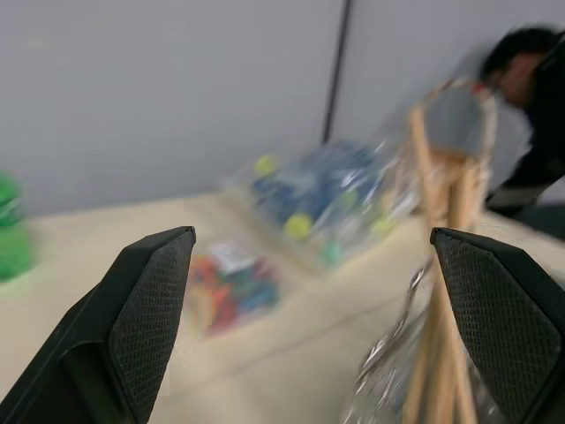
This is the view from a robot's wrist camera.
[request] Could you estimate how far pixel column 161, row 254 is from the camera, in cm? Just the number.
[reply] 7.9
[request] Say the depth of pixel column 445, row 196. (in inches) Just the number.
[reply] 7.5
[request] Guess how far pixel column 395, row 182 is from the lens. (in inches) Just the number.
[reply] 23.1
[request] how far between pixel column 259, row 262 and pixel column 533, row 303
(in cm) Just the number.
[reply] 35.2
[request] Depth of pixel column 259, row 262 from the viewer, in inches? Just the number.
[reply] 16.0
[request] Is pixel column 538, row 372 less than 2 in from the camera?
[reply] No.
